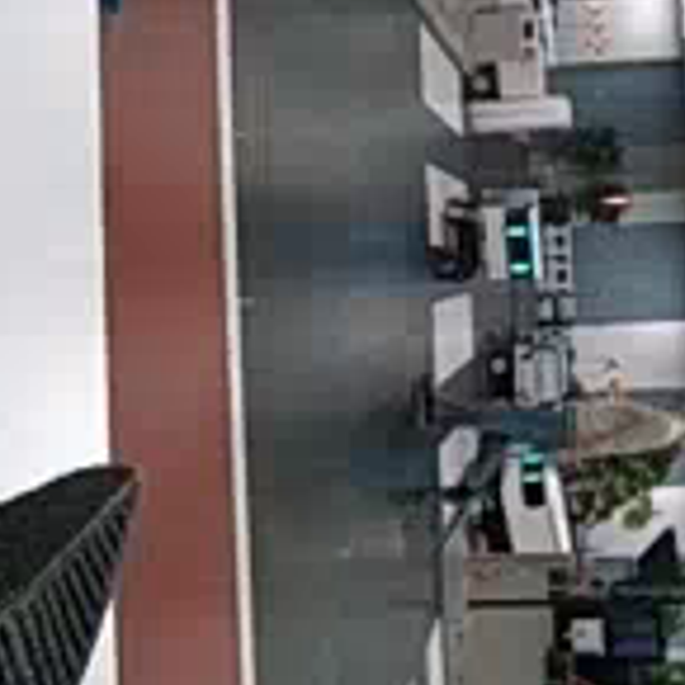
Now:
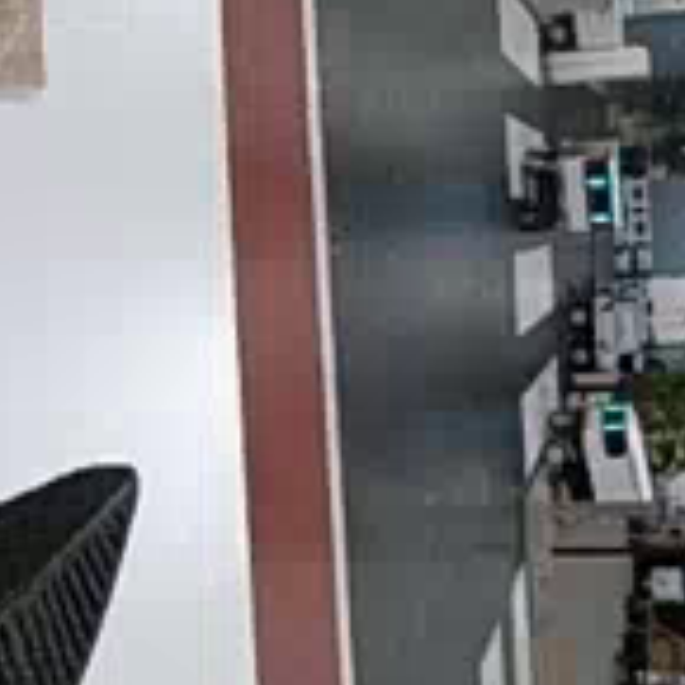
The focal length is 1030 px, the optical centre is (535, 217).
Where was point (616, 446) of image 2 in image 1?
[535, 497]
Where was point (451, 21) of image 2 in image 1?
[373, 70]
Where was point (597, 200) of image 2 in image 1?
[518, 249]
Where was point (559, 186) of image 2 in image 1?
[480, 235]
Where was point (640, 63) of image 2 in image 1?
[563, 113]
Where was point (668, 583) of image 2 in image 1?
[588, 635]
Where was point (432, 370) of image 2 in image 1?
[346, 421]
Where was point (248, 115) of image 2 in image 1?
[159, 164]
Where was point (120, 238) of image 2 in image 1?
out of view
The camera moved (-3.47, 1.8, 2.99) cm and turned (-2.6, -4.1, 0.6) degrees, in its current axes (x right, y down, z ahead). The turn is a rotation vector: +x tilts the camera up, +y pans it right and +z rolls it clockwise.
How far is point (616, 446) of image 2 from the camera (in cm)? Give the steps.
In image 1: (535, 497)
Lens distortion: small
Without the rotation = (535, 497) rotated by (2.6, 4.1, -0.6) degrees = (611, 448)
Disparity in x = 611 - 616 = -5 px, too small to triangulate
Depth ~ 722.8 cm
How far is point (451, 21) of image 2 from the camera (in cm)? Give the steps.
In image 1: (373, 70)
Lens distortion: small
Without the rotation = (373, 70) rotated by (2.6, 4.1, -0.6) degrees = (445, 25)
Disparity in x = 445 - 451 = -6 px, too small to triangulate
Depth ~ 513.9 cm
